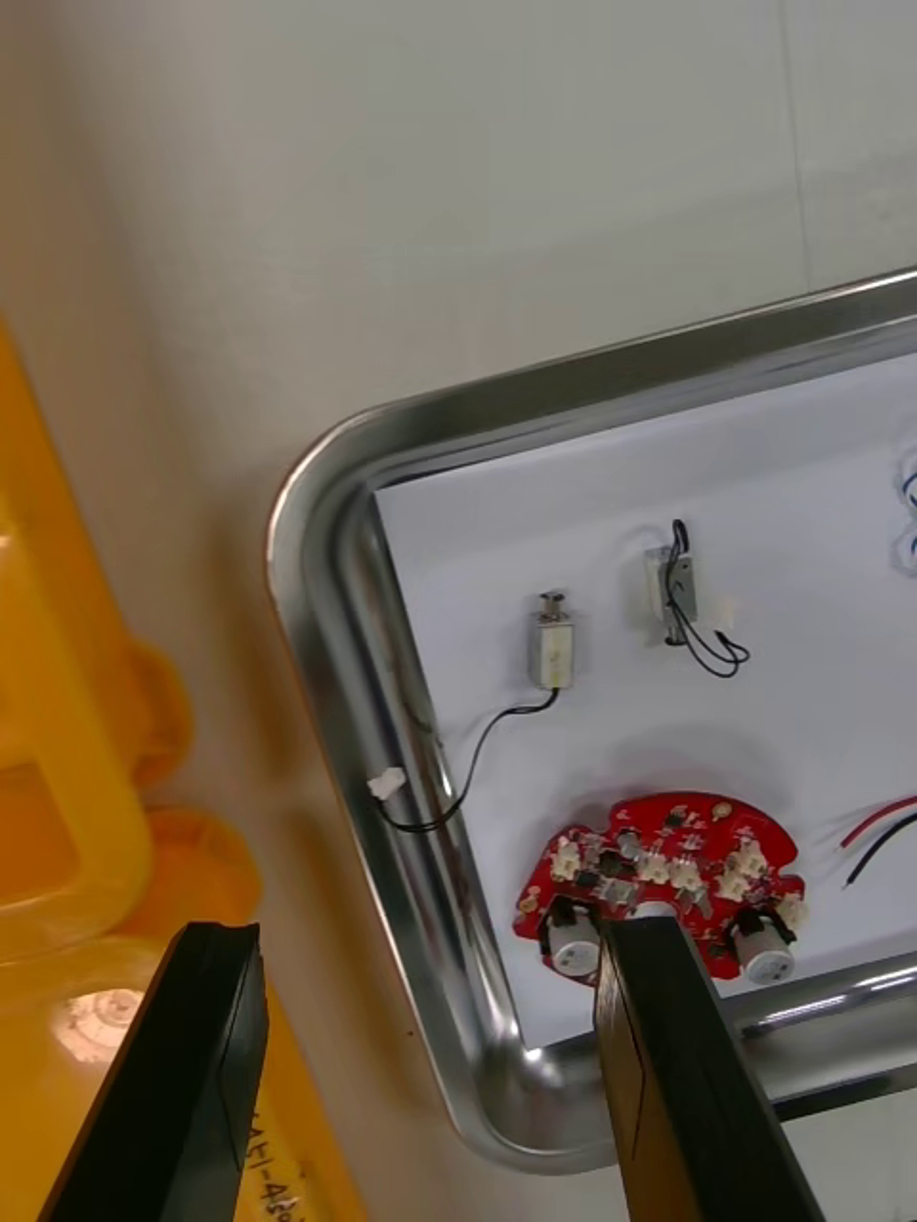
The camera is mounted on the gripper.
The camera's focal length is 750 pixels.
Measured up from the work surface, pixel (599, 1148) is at 3.1 cm.
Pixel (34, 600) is 6.8 cm above the work surface.
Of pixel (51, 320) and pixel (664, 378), pixel (51, 320) is lower.
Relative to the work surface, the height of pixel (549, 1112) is 2.1 cm.
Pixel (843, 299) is 3.1 cm above the work surface.
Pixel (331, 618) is 2.5 cm above the work surface.
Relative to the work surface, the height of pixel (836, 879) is 0.0 cm.
